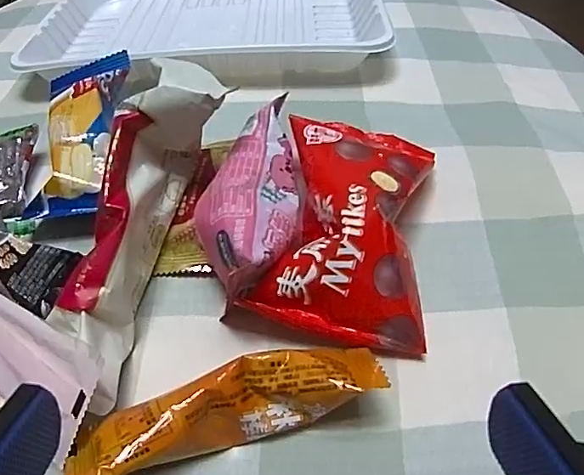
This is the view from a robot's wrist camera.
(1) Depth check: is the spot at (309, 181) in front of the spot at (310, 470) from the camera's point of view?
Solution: nope
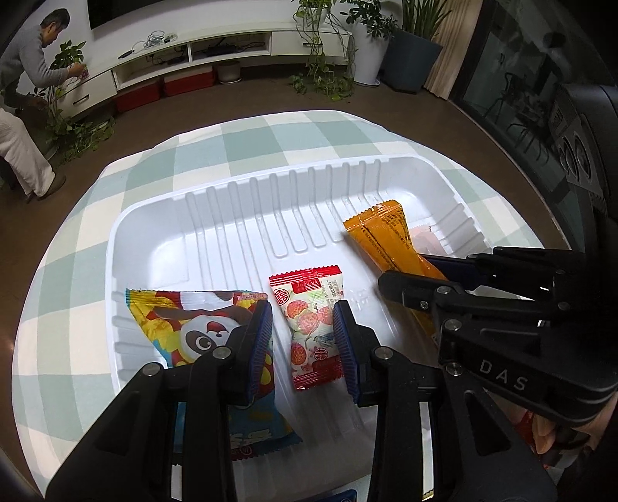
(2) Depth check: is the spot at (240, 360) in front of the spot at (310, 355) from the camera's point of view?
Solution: yep
